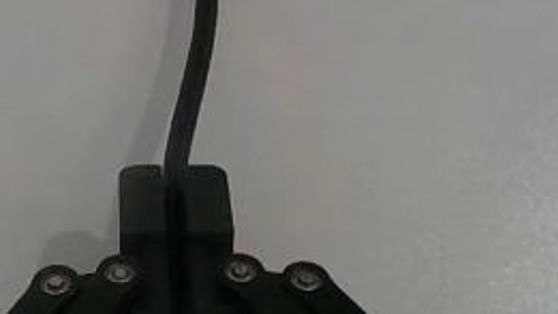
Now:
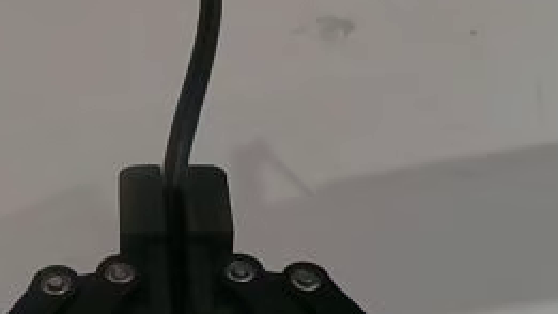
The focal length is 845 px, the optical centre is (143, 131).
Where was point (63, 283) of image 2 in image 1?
on the gripper
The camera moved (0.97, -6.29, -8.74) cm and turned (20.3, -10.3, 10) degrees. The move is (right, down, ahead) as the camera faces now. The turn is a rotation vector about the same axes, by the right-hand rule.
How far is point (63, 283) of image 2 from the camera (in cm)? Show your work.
Same point in image 1: it moves with the camera, so can't triangulate
Depth by eye: about 15.1 cm
